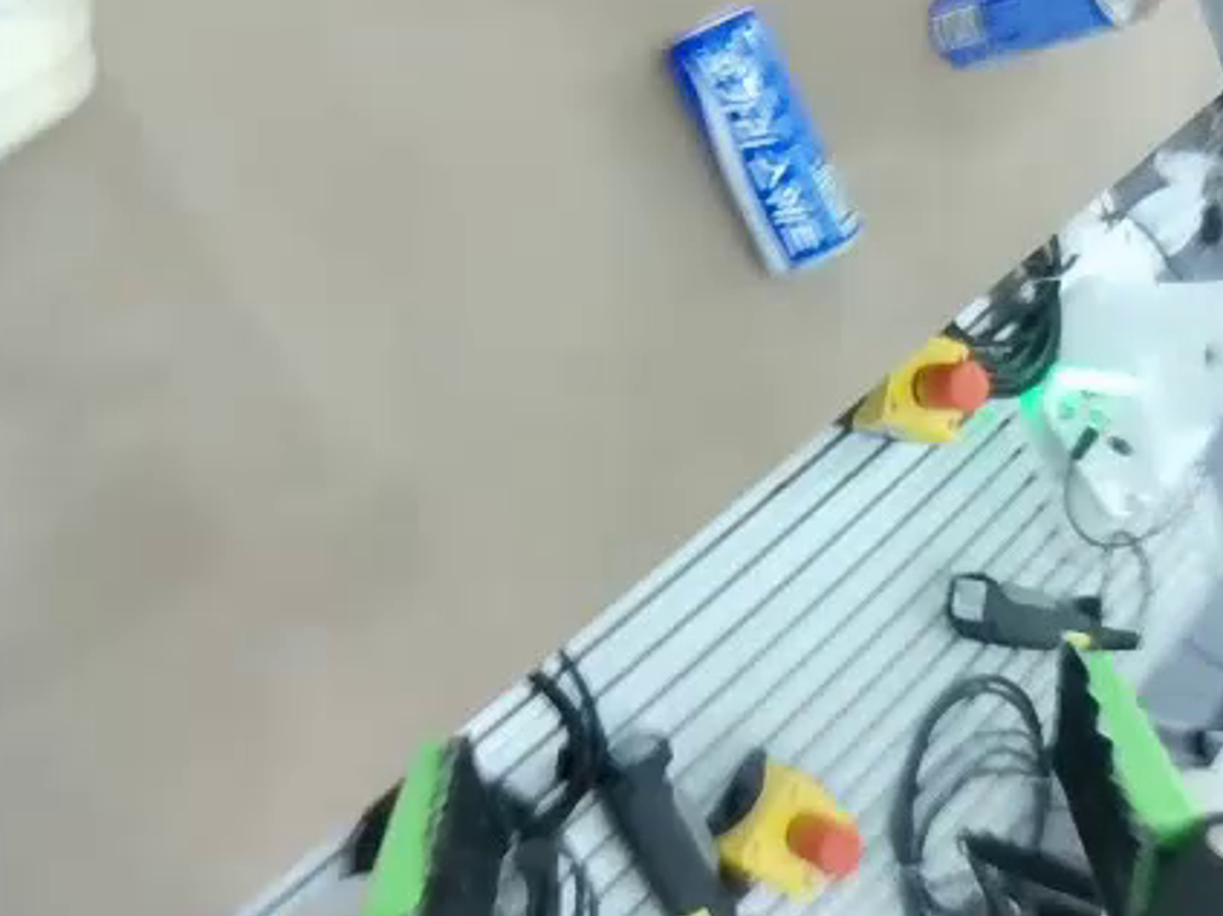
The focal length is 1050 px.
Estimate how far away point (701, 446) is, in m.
0.543
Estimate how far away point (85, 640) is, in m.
0.387
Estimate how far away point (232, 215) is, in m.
0.412
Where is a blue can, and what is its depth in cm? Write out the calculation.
Location: (727, 65)
Opposite edges: (710, 24), (819, 260)
Span in the image = sqrt((819 - 710)^2 + (260 - 24)^2) = 260 px
True span ≈ 13.0 cm
Depth = focal length * true span / span in the image = 1050 * 13.0 / 260 = 52.5 cm
